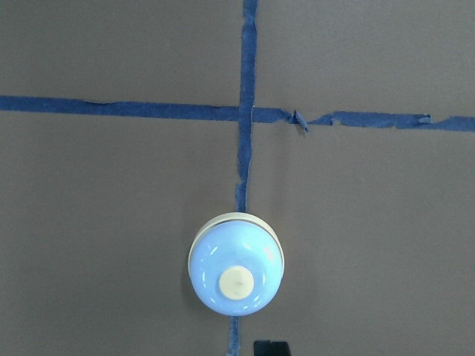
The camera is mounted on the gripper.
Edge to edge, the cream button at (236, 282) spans 0.8 inches.
